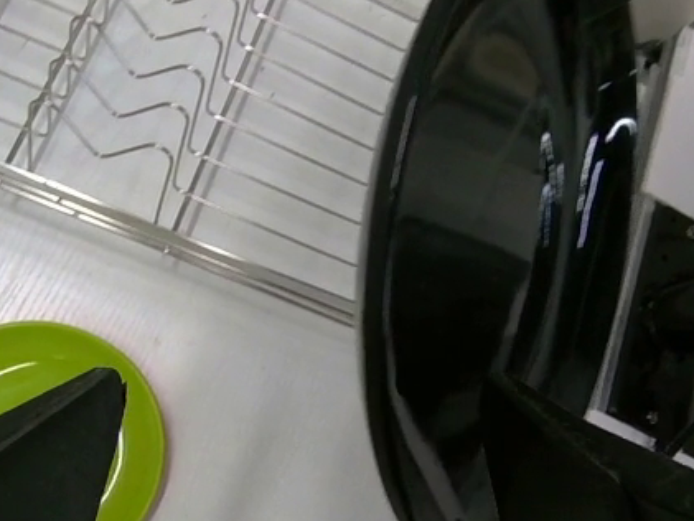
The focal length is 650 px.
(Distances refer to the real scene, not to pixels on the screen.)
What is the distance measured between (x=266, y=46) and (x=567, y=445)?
0.455 m

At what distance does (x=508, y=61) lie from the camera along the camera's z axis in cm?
16.0

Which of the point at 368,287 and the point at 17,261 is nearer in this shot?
the point at 368,287

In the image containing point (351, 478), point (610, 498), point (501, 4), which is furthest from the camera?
point (351, 478)

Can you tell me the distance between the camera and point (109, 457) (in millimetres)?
139

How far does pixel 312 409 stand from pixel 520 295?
0.282 meters

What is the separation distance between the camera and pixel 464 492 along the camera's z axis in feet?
0.479

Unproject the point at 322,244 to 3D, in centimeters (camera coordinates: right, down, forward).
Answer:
(-1.8, -1.0, 46.9)

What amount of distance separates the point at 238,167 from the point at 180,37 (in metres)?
0.106

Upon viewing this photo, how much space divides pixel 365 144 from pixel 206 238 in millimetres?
145

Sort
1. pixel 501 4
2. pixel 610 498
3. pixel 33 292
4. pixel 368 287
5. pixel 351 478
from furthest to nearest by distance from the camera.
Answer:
pixel 351 478
pixel 33 292
pixel 501 4
pixel 368 287
pixel 610 498

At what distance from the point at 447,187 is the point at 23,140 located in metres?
0.365

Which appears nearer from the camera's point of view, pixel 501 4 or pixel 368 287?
pixel 368 287

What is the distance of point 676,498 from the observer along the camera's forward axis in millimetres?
74

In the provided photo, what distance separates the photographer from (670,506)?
7.1 centimetres

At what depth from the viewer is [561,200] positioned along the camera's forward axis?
0.188 m

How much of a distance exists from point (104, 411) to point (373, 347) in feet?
0.213

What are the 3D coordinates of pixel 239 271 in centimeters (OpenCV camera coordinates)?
(-7.3, 0.8, 44.1)

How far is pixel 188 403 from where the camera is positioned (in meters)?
0.409

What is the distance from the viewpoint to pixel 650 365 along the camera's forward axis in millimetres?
529

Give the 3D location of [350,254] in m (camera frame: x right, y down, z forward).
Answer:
(0.002, -0.003, 0.475)

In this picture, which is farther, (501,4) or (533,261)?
(533,261)

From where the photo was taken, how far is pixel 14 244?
1.316ft
